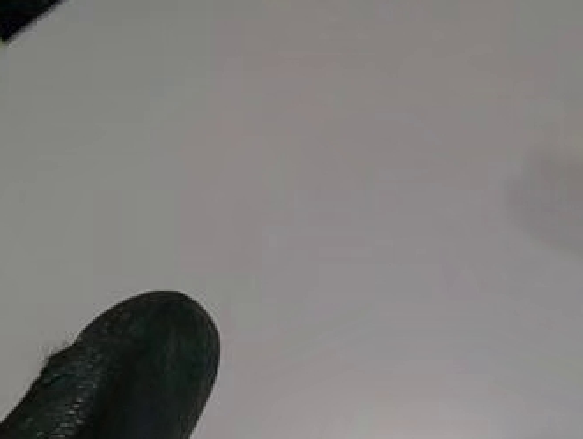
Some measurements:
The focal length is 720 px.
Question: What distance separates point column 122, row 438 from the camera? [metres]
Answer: 0.073 metres.

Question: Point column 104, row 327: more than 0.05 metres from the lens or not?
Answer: Yes.

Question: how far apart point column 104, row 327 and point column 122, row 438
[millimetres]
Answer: 17 millimetres.

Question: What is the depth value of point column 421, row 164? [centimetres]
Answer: 37.2 centimetres.

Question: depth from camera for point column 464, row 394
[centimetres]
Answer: 24.3 centimetres.

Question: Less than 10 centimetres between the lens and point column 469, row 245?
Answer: No.

